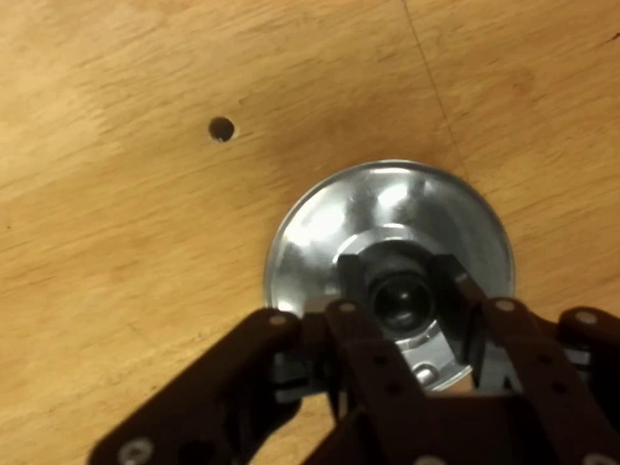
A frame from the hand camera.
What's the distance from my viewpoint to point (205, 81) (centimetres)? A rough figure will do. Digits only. 17
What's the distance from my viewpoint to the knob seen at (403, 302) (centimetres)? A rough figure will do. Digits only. 16
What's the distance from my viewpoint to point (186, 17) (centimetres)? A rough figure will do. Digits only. 17
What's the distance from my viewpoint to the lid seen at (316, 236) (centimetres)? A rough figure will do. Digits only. 17
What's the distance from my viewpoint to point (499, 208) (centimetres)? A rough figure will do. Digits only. 18
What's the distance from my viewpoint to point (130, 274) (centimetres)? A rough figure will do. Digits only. 18
